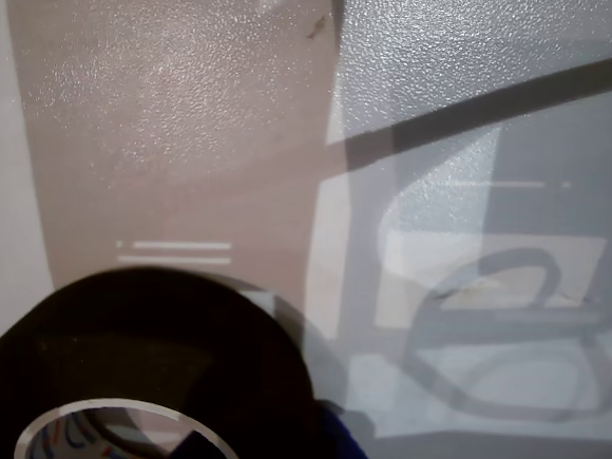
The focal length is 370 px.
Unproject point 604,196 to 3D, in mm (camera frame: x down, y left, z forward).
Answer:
(-7, -68, 85)

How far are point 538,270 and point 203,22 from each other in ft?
0.317

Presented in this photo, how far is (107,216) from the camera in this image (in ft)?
0.300

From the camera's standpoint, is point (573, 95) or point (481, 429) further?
point (481, 429)

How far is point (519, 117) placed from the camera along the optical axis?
0.078m

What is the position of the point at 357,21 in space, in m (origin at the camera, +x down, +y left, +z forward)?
(-0.040, -0.010, 0.071)

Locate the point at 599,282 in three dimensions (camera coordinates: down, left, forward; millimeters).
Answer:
(13, -75, 96)

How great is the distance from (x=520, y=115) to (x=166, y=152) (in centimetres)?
7.7

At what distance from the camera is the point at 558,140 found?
80 millimetres

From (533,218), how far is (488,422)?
0.070 m

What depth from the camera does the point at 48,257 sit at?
0.318ft

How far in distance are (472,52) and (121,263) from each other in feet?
0.316

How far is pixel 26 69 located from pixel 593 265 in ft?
0.458

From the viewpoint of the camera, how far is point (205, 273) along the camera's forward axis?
9.8 centimetres

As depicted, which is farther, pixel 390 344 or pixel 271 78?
pixel 390 344

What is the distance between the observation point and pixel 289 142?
8.2 centimetres

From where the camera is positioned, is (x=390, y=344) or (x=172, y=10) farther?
(x=390, y=344)

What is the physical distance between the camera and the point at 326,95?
7.7 centimetres

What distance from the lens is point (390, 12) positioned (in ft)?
0.231

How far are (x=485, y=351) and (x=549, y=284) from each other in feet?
0.085

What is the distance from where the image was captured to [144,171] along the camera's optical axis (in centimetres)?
8.6
